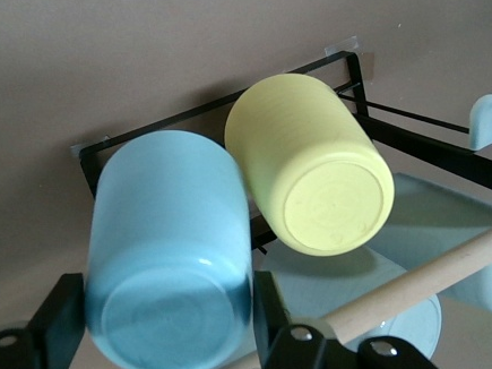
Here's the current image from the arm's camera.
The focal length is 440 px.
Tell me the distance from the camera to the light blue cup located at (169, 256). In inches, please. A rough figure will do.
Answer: 5 inches
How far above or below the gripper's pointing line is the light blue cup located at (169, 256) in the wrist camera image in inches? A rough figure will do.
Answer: Up 1 inch
